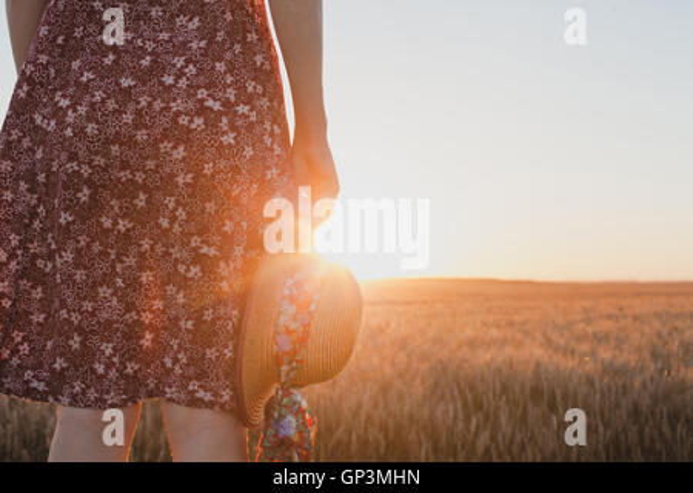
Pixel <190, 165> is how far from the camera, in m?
around 1.28 m
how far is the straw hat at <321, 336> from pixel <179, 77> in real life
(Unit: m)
around 0.42 m
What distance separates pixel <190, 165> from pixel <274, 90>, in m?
around 0.18 m
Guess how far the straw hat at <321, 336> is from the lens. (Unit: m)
around 1.33 m
